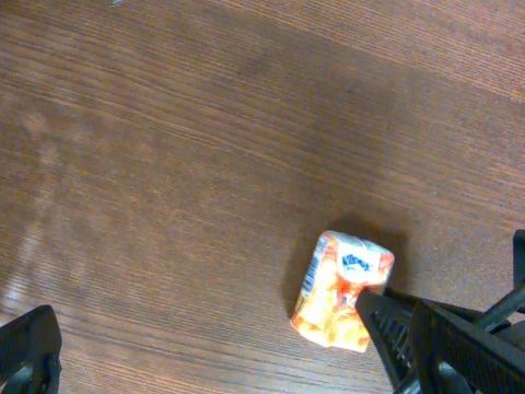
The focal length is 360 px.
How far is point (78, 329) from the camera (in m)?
0.263
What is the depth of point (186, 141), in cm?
26.5
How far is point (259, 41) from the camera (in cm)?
26.7
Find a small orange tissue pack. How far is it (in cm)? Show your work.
Location: (351, 262)
Opposite edges: (325, 346), (358, 239)
Size in pixels = √((358 - 325)² + (346 - 239)²) = 112 px
Actual size ≈ 8.1 cm
Distance = focal length · actual size / size in pixels = 360 · 8.1 / 112 = 26.0 cm
